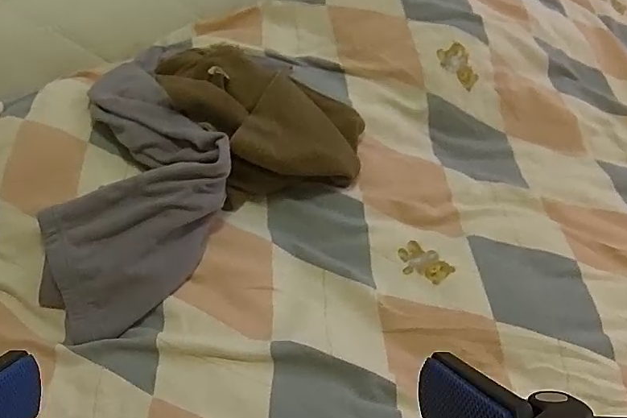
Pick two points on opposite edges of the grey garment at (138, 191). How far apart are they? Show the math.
True span ~ 29.7 cm
Endpoints: (74, 344), (173, 108)
Apparent span = sqrt((173 - 74)**2 + (344 - 108)**2) = 256 px
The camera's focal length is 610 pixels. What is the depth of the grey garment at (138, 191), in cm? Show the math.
Distance = focal length * true span / apparent span = 610 * 29.7 / 256 = 70.8 cm
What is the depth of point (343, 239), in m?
0.691
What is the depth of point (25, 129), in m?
0.802
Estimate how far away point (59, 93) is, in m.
0.843
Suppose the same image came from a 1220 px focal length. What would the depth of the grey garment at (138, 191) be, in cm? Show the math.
Distance = focal length * true span / apparent span = 1220 * 29.7 / 256 = 141.5 cm
